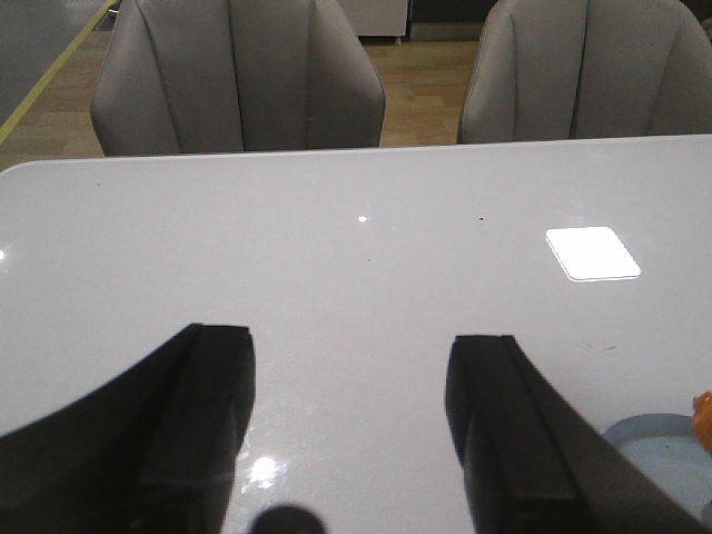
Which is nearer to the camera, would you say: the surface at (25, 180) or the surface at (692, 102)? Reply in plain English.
The surface at (25, 180), I think.
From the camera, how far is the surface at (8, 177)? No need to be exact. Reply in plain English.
734 mm from the camera.
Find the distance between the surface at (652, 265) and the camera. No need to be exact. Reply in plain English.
Approximately 627 mm.
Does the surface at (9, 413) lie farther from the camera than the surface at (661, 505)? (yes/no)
yes
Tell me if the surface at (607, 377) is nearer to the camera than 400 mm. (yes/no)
no
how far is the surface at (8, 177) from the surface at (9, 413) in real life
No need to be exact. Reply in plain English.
About 400 mm apart.
